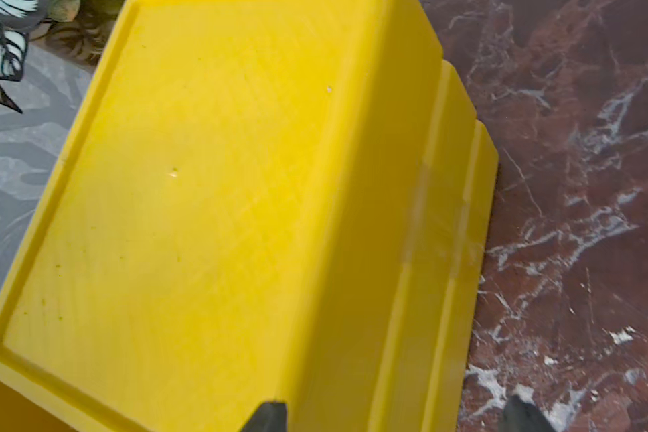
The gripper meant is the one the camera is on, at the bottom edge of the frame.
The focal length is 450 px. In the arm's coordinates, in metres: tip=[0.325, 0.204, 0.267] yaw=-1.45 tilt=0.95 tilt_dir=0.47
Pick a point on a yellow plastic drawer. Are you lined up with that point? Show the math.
Yellow plastic drawer: at (248, 258)
Where the gripper would land if it went straight down: (557, 390)
Gap right in the picture ≈ -0.080 m
Gap up in the picture ≈ 0.046 m
Picture right, in the arm's axes = (cos(yaw), sin(yaw)) = (cos(-1.45), sin(-1.45)) = (0.121, -0.993)
Picture up, in the arm's axes = (-sin(yaw), cos(yaw)) = (0.993, 0.121)
Move = gap right × picture right + gap up × picture up = -0.080 × (0.121, -0.993) + 0.046 × (0.993, 0.121) = (0.036, 0.085) m
Target = tip + move = (0.325, 0.204) + (0.036, 0.085) = (0.361, 0.289) m
Length of the move = √(0.036² + 0.085²) = 0.092 m
Lined up (within 0.02 m)? 0.092 ≥ 0.02, so no
